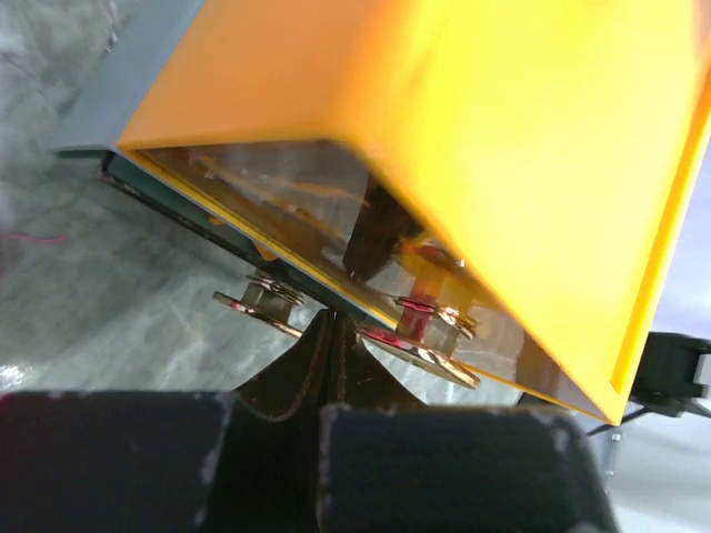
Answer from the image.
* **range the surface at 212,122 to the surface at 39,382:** 0.141 meters
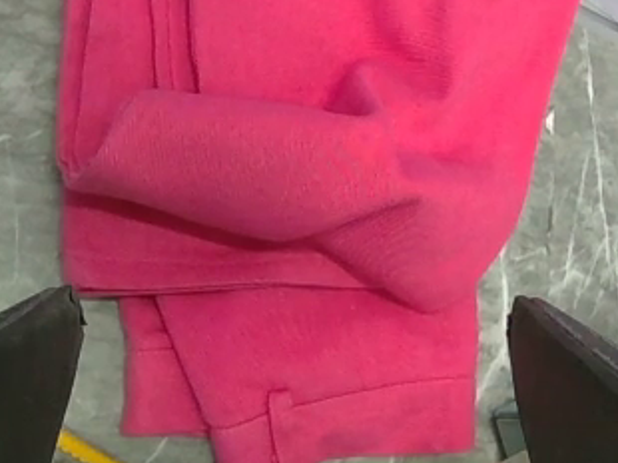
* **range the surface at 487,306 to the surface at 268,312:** 0.165 meters
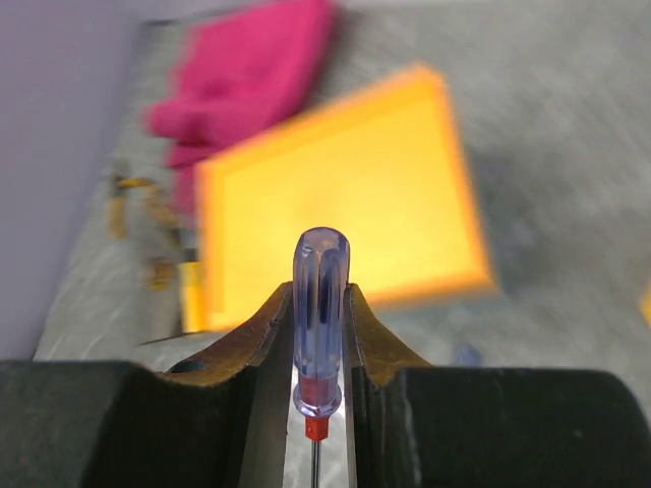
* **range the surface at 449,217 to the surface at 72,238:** 0.790 meters
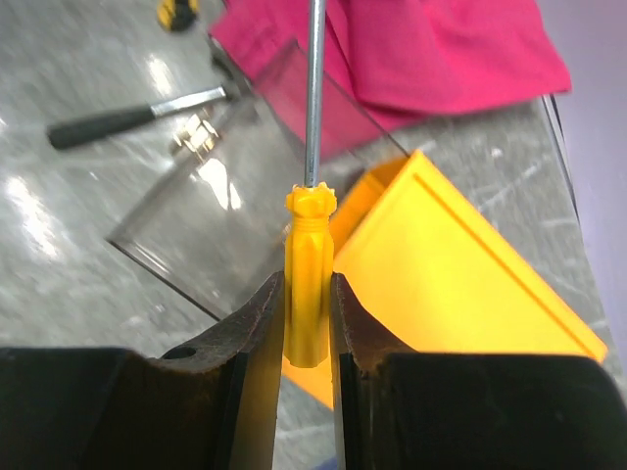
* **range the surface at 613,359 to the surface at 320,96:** 0.602 meters
